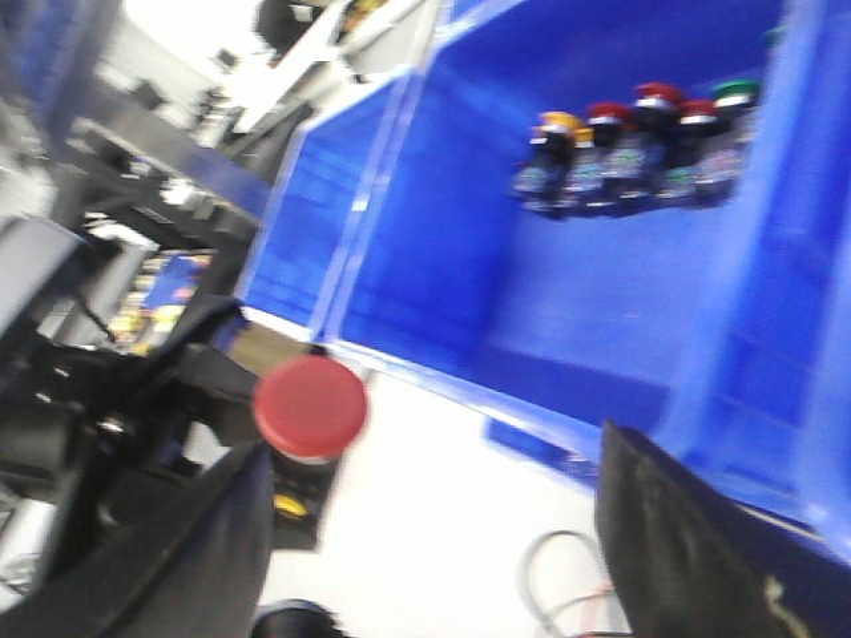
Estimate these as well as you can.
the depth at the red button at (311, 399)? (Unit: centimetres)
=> 22.0 centimetres
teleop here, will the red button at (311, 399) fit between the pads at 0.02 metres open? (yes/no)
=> no
